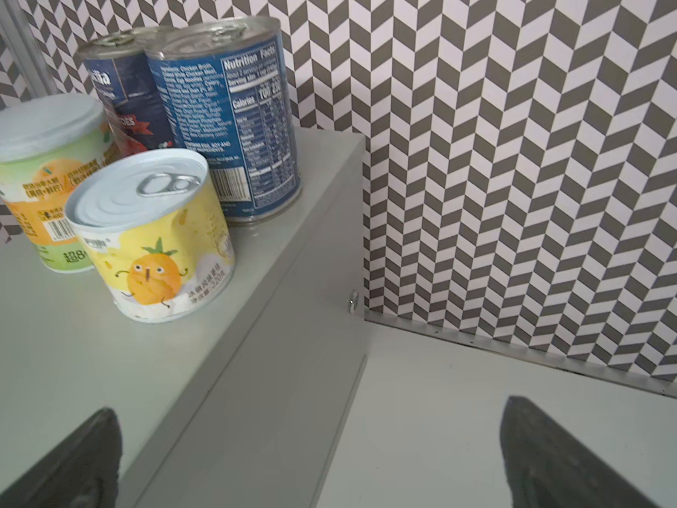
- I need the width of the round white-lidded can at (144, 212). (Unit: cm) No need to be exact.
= 7
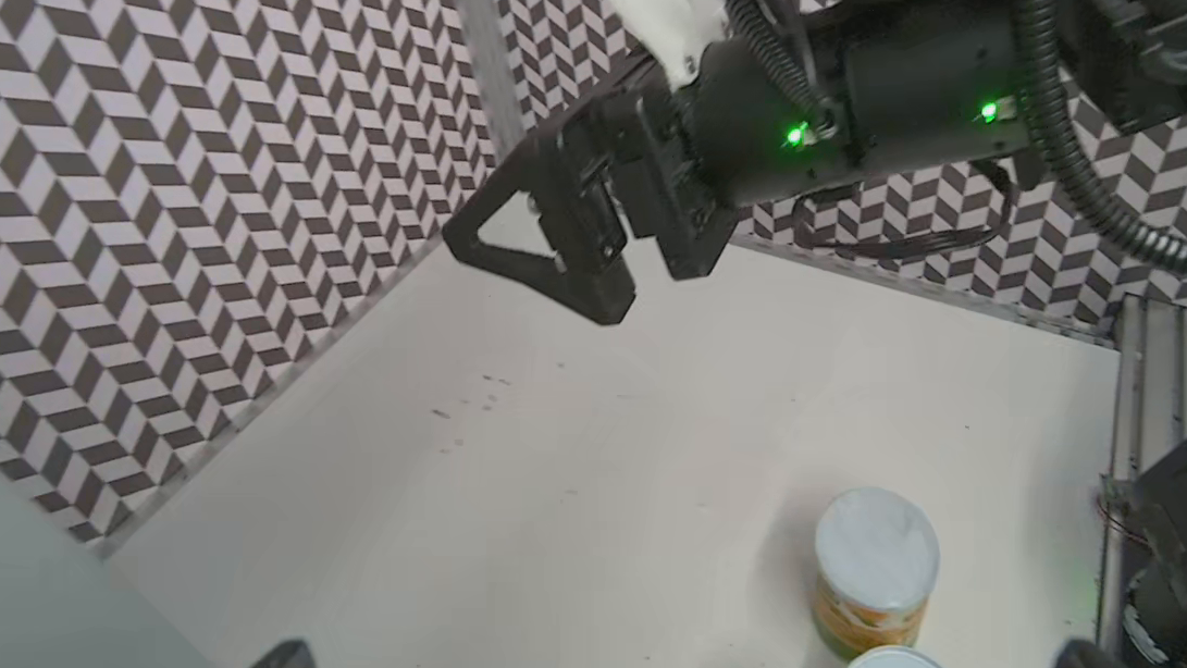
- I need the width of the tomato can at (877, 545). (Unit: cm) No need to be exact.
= 7
